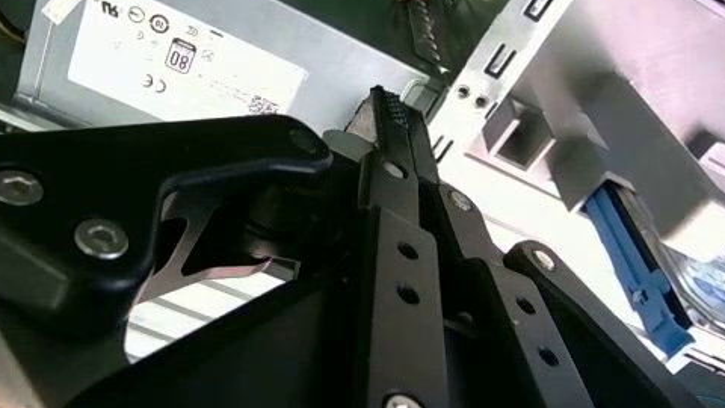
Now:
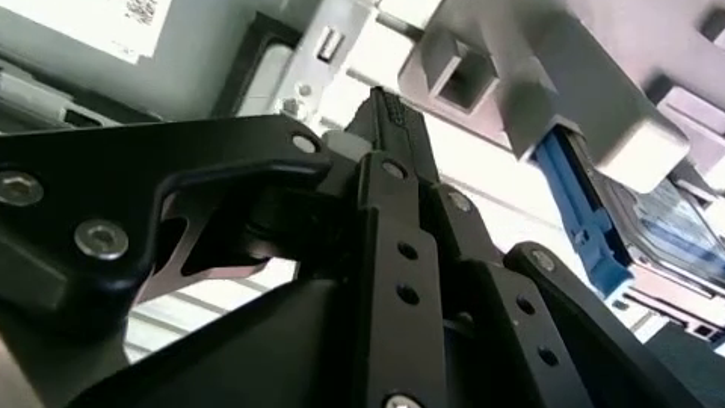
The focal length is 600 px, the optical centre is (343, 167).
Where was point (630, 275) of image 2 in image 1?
[691, 338]
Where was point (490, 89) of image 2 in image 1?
[546, 149]
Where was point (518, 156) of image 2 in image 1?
[569, 207]
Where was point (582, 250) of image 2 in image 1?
[641, 309]
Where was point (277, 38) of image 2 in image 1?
hidden
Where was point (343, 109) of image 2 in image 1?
hidden
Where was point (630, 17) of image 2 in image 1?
[676, 78]
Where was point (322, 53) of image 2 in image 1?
hidden
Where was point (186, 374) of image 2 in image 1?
on the gripper
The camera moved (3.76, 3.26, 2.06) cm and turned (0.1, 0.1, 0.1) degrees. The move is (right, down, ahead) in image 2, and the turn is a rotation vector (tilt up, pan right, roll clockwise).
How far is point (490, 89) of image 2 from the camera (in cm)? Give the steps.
Same point in image 1: (546, 149)
Lens distortion: small
Without the rotation = (546, 149) rotated by (-0.1, -0.1, -0.1) degrees = (545, 150)
Disparity in y = 150 - 89 = 61 px
Pixels from centre = 150 - 167 = -17 px
Depth = (focal length * move down - pixels from centre * move ahead) / disparity = (600 * 3.26 - (-17) * 2.06) / 61 = (1956 - (-35.02)) / 61 = 1991.02 / 61 = 32.6 cm
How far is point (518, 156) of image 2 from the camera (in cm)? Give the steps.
Same point in image 1: (569, 207)
Lens distortion: small
Without the rotation = (569, 207) rotated by (-0.1, -0.1, -0.1) degrees = (568, 208)
Disparity in y = 208 - 156 = 52 px
Pixels from centre = 208 - 167 = 41 px
Depth = (focal length * move down - pixels from centre * move ahead) / disparity = (600 * 3.26 - 41 * 2.06) / 52 = (1956 - 84.46) / 52 = 1871.54 / 52 = 36.0 cm
